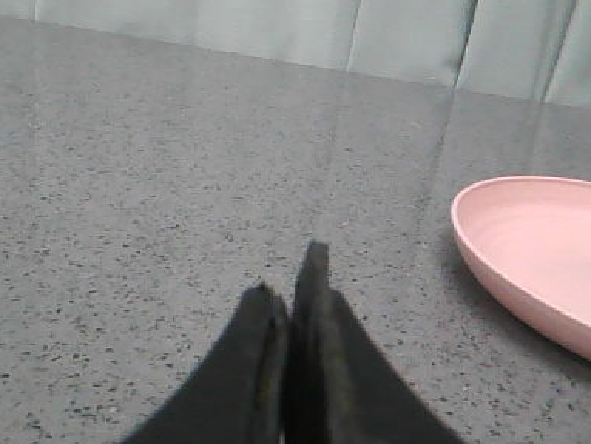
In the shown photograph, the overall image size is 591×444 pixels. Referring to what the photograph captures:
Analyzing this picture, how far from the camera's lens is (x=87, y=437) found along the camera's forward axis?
0.776 ft

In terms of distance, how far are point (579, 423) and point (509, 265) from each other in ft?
0.370

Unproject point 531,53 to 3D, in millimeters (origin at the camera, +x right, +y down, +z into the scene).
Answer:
(241, -173, 764)

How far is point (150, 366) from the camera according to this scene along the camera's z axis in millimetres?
273

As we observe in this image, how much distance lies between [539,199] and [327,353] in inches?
14.87

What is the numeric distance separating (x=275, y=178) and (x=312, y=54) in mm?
343

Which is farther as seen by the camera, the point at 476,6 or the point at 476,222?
the point at 476,6

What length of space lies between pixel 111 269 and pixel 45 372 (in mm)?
75

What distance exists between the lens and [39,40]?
685 mm

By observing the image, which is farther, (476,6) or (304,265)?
(476,6)

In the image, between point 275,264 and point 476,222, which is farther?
point 476,222

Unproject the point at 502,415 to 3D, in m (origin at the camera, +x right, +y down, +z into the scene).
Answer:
(0.074, 0.069, 0.277)

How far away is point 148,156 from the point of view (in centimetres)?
46.1

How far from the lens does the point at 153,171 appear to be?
438 millimetres

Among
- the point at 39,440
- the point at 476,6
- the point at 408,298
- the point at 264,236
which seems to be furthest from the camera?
the point at 476,6

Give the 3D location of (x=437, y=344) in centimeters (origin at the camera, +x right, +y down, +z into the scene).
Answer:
(5.8, 5.0, 31.2)

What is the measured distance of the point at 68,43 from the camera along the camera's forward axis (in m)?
0.690

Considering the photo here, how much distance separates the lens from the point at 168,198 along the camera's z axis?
408 mm

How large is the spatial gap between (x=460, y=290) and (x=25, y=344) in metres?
0.193

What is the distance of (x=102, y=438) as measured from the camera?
237mm

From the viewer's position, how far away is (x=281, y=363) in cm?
10.7

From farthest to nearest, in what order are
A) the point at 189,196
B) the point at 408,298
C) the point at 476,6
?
the point at 476,6 > the point at 189,196 > the point at 408,298

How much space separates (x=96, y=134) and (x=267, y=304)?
0.397 m
